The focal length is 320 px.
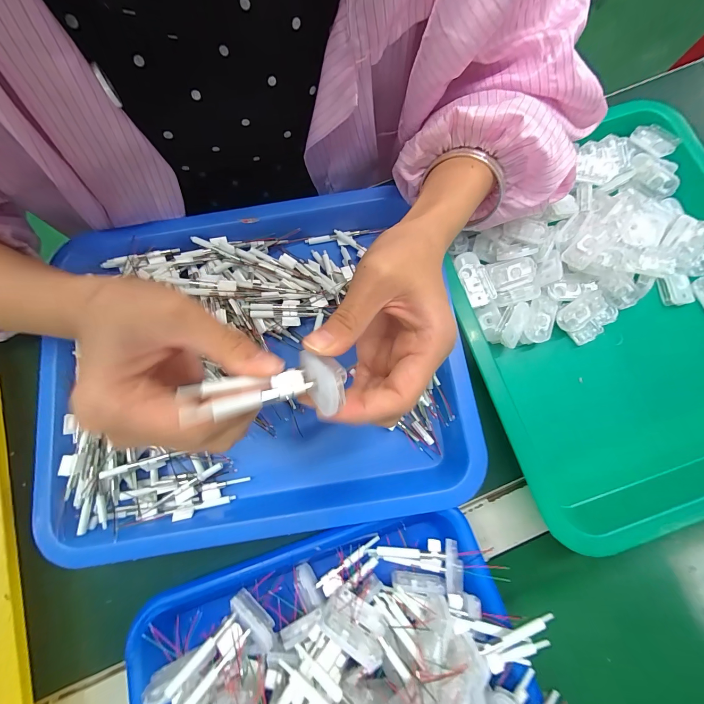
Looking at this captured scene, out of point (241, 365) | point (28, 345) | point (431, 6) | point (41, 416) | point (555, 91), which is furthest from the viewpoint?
point (28, 345)

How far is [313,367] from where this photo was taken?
15.0 centimetres

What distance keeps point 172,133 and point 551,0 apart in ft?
0.88

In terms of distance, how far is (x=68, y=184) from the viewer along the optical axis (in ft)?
0.72

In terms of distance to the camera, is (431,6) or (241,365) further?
(431,6)

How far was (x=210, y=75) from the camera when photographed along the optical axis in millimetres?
200

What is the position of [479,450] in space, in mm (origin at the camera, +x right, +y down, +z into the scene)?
(94, 73, 236)

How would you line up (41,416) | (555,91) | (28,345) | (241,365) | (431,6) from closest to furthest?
(241,365), (431,6), (555,91), (41,416), (28,345)

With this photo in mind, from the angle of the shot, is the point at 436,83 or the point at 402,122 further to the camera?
the point at 402,122

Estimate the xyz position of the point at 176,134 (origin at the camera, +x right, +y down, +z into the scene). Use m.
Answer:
(-0.120, -0.148, 0.218)

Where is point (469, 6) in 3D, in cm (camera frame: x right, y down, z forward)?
(6.8, -20.0, 18.5)

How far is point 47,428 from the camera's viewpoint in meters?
0.24

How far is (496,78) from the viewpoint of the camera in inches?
8.69

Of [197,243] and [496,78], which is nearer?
[496,78]

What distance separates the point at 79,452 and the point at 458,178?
0.33 metres

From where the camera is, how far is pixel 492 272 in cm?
26.8

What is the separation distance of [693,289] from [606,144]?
0.15 metres

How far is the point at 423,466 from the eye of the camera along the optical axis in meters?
0.27

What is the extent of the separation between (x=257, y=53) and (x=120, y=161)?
113mm

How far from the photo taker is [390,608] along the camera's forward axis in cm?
20.9

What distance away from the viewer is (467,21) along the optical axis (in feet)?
0.62

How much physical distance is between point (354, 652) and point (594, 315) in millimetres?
293

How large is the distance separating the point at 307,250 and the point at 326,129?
3.84 inches
